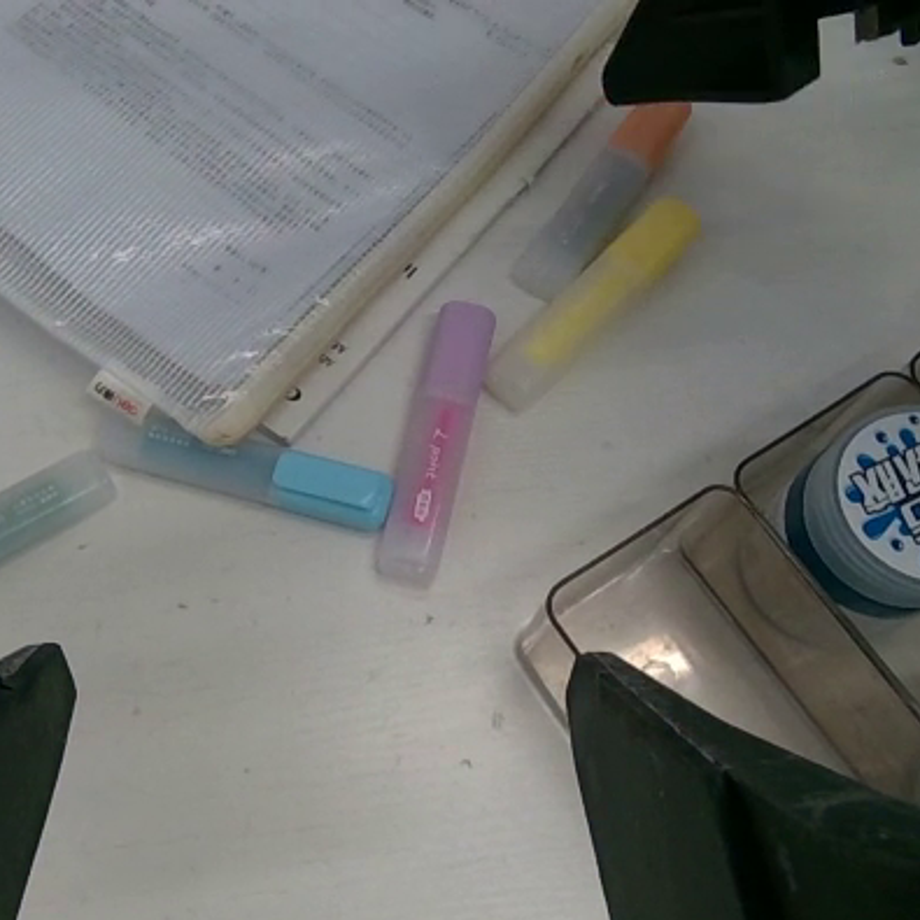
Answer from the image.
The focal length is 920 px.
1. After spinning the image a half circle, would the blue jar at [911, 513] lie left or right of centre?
left
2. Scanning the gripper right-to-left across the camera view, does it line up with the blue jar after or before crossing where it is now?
before
